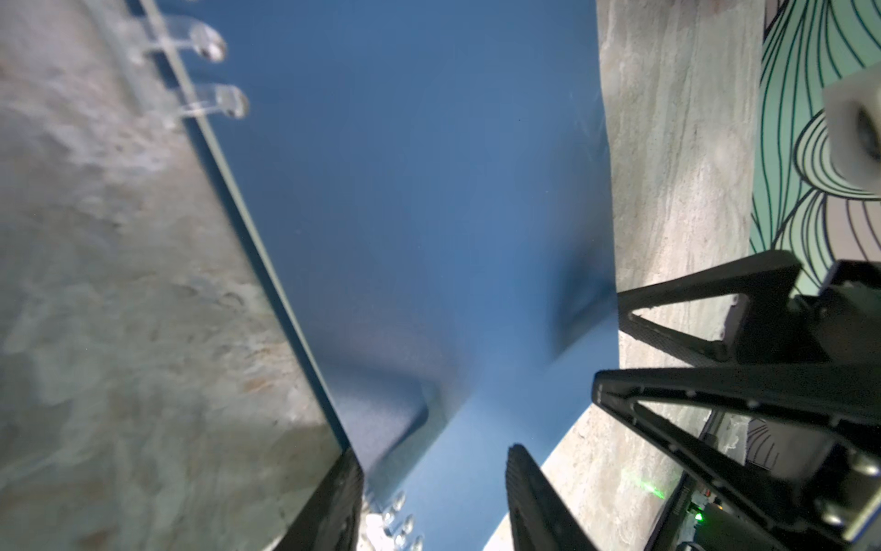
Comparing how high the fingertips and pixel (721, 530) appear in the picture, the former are higher.
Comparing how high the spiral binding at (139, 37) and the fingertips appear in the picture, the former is higher.
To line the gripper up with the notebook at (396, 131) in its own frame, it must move 0.084 m up.
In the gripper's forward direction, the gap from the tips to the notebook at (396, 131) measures 0.033 m.
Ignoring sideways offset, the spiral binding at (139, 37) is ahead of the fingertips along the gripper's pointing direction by 0.011 m.
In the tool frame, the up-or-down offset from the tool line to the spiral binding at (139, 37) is 0.100 m up.
